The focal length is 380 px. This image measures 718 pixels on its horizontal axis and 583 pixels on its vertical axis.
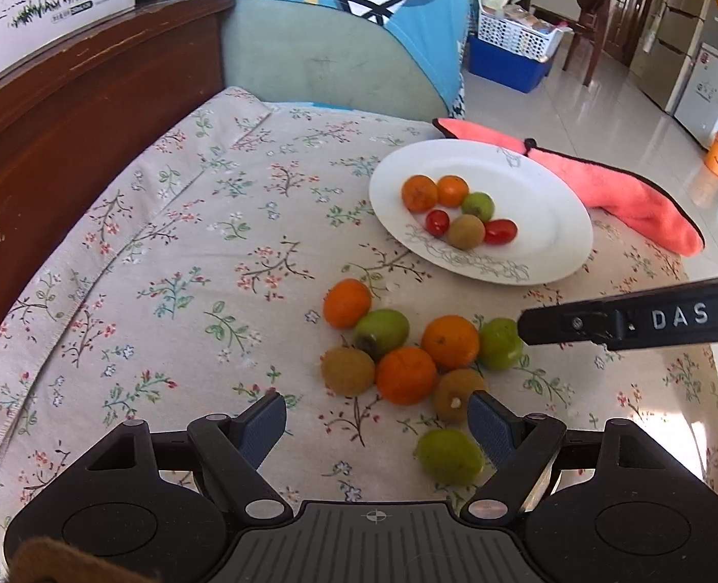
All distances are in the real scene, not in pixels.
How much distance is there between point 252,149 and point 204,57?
0.516 ft

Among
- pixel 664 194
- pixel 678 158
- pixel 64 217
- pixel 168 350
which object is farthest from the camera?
pixel 678 158

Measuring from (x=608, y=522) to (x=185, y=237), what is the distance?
12.51 inches

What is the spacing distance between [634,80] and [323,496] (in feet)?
13.20

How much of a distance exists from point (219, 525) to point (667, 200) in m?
0.47

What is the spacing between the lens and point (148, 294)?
0.825ft

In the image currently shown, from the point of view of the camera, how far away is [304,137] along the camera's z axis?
40.9cm

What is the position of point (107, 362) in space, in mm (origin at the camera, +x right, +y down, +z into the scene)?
(-171, 46, 214)

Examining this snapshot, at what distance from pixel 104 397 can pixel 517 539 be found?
0.794 ft

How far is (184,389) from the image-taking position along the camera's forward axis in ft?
0.68

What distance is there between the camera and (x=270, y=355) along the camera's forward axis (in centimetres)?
22.6

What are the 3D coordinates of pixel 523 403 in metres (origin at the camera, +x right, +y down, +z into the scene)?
(0.100, 0.068, 0.209)

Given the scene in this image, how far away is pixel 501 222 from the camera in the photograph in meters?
0.28

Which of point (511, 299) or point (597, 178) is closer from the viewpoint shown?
point (511, 299)

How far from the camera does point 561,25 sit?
4.005 ft

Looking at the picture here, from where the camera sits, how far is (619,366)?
22.9 centimetres

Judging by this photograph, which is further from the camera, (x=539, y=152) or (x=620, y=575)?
(x=539, y=152)

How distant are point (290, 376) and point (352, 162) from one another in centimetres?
24.5

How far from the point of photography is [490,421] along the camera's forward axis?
0.11 metres

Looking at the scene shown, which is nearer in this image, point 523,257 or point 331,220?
point 523,257

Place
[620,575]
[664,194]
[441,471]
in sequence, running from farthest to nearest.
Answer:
[664,194] > [441,471] > [620,575]

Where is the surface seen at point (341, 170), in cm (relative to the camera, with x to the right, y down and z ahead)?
(-1.8, -12.0, 36.4)

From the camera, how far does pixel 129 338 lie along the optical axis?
22.7 cm
